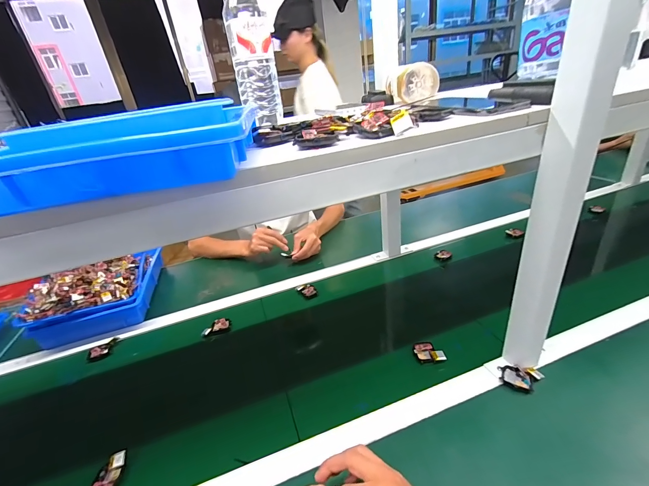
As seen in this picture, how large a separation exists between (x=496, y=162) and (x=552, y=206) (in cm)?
9.3

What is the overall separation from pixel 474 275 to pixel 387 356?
355mm

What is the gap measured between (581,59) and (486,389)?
1.528ft

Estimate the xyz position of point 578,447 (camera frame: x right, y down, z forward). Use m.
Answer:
(0.342, 0.276, 0.420)

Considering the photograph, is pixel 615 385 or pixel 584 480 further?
pixel 615 385

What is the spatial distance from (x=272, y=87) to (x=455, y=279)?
2.106 feet

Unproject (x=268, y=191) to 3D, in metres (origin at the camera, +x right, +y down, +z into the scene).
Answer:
(-0.056, -0.051, 0.310)

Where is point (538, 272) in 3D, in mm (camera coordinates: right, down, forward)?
(302, 42, 440)

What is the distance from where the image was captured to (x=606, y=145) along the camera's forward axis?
135.0cm

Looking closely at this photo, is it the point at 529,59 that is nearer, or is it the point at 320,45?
the point at 529,59

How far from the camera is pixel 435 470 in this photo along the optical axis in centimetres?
45.1

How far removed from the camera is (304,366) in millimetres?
1094

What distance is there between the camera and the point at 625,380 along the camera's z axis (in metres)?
0.48

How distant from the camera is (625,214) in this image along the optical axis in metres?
1.06

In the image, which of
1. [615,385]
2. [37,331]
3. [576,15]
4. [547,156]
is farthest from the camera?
[37,331]

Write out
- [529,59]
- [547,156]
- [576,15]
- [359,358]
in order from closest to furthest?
[576,15] < [547,156] < [529,59] < [359,358]

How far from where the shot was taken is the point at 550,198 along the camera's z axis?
394 millimetres

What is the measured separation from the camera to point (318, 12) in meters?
2.25

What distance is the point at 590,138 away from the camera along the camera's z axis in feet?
1.13

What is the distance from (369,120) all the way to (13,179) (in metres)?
0.31

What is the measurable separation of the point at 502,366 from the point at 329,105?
1158 millimetres

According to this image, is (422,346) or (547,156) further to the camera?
(422,346)

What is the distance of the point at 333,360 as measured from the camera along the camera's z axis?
1.10m
